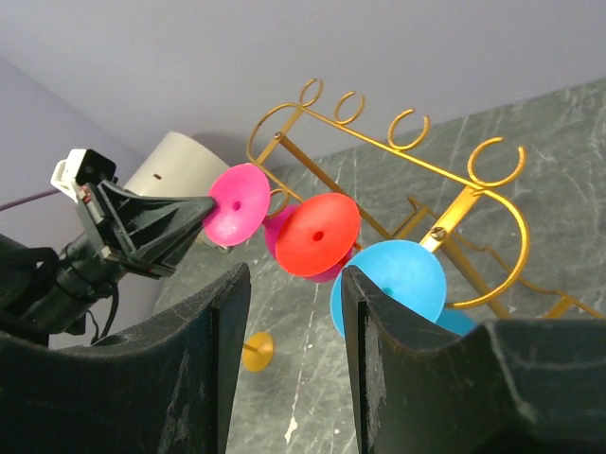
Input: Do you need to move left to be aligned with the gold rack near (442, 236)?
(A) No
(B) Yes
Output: A
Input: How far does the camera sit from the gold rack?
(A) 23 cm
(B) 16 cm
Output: A
